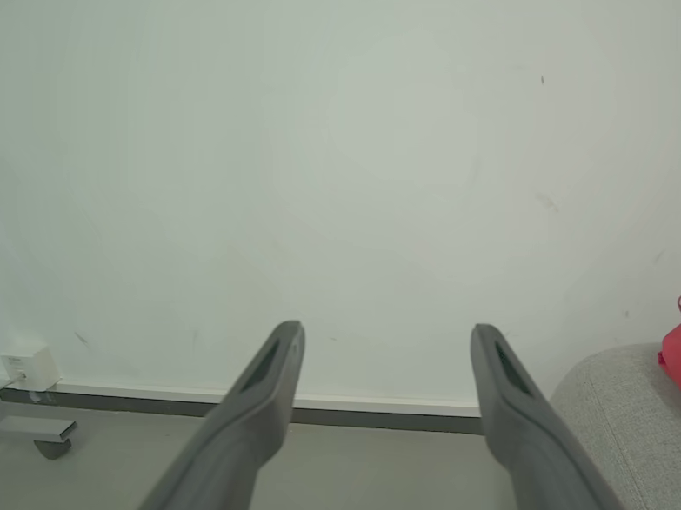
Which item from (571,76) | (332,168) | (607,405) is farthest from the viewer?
(332,168)

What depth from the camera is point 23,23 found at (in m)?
0.728

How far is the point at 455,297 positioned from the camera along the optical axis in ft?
2.227

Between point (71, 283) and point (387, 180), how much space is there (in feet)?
2.153

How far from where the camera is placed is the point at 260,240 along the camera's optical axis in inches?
29.17

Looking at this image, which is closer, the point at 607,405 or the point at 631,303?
the point at 607,405

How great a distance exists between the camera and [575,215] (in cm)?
58.8

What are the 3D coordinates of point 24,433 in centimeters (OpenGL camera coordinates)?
(-59.6, -33.7, -82.6)

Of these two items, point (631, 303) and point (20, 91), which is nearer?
point (631, 303)

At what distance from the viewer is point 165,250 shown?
797mm

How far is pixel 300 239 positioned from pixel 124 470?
0.550 metres

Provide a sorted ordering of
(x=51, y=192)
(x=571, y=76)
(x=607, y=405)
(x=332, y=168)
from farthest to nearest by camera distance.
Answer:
(x=51, y=192) > (x=332, y=168) > (x=571, y=76) > (x=607, y=405)

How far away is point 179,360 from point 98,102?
47.5cm

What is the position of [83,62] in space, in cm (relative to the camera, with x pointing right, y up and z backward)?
(-38.8, 28.8, -72.3)

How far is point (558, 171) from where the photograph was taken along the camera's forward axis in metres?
0.577

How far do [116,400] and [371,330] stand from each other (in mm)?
607

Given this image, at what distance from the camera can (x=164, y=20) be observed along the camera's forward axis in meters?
0.665

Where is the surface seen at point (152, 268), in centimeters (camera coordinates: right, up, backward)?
(-33.8, -2.6, -81.8)

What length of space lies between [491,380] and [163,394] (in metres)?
0.960

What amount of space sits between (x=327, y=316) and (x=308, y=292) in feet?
0.180

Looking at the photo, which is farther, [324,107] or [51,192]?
[51,192]

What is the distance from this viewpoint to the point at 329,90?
0.633m

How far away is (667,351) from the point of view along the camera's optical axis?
1.046ft
